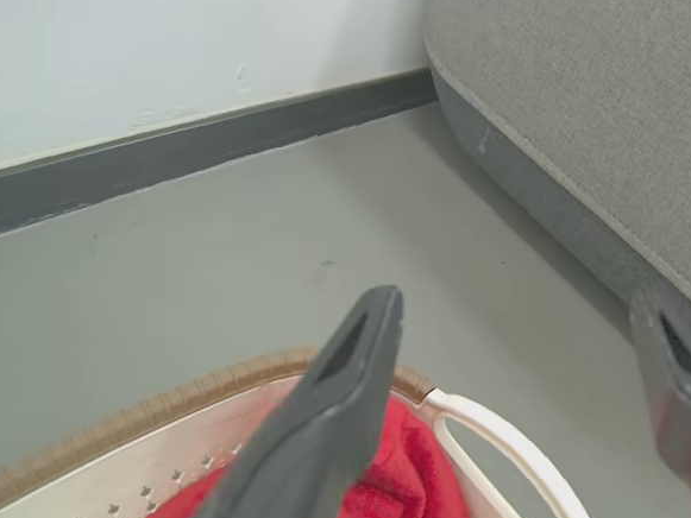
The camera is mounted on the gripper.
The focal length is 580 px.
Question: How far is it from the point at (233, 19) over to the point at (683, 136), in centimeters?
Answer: about 32 cm

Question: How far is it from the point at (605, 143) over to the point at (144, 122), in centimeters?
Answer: about 33 cm

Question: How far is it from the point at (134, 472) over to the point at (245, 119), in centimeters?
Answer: about 33 cm

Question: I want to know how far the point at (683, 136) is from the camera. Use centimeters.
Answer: about 33 cm

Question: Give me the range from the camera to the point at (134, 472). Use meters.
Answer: about 0.24 m

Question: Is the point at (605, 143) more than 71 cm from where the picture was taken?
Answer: nope

